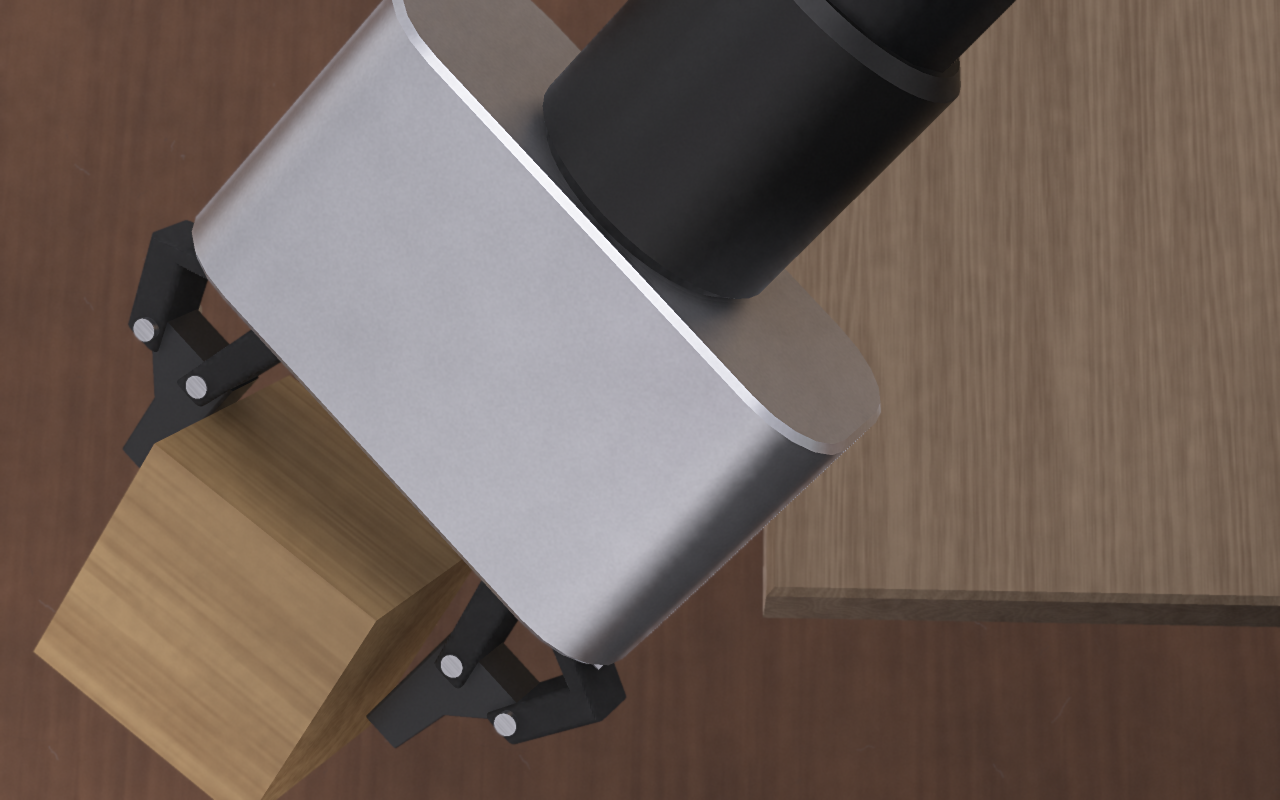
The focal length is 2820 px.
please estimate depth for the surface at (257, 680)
529 mm.
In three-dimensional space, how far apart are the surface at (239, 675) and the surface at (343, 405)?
60 mm.
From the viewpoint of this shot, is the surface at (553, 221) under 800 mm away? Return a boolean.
True
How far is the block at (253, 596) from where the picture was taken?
525 mm.
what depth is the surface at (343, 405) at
507 mm.
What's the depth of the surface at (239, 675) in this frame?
530 mm.
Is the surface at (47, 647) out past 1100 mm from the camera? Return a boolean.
False
